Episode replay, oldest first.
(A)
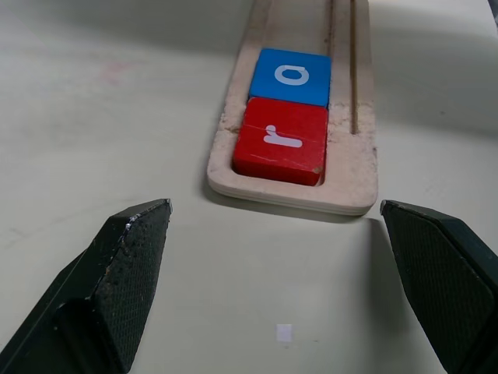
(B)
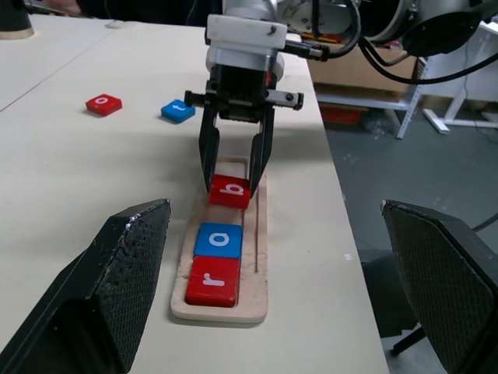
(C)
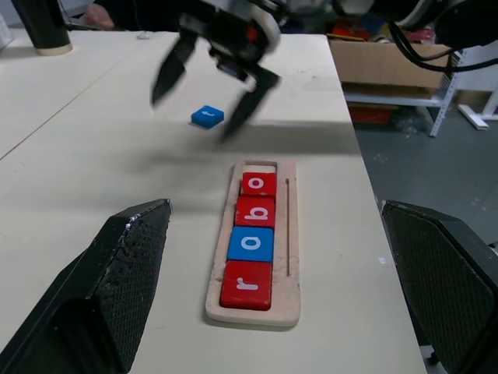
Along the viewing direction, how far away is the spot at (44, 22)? 55 cm.
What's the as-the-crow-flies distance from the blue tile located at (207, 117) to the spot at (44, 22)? 42 cm.
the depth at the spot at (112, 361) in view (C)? 7 cm.
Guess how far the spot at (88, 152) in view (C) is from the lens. 33 cm.
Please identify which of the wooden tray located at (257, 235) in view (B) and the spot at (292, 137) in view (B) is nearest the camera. The wooden tray located at (257, 235) in view (B).
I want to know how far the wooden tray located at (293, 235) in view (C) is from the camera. 24 cm.
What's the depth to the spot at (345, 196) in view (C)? 28 cm.
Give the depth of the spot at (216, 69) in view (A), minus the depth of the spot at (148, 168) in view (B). -15 cm.
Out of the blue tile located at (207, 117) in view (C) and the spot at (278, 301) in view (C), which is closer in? The spot at (278, 301) in view (C).
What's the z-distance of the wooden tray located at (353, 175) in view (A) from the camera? 11 cm.
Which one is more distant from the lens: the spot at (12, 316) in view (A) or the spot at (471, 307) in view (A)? The spot at (12, 316) in view (A).
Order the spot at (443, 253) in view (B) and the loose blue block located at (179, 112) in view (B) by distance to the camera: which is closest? The spot at (443, 253) in view (B).
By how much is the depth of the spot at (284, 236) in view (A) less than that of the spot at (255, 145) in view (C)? 24 cm.
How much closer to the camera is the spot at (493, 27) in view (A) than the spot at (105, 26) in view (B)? 48 cm.
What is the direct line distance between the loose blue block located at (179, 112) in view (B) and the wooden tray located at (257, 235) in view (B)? 20 cm.
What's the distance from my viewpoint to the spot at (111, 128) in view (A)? 13 cm.
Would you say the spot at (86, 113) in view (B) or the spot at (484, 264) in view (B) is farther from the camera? The spot at (86, 113) in view (B).
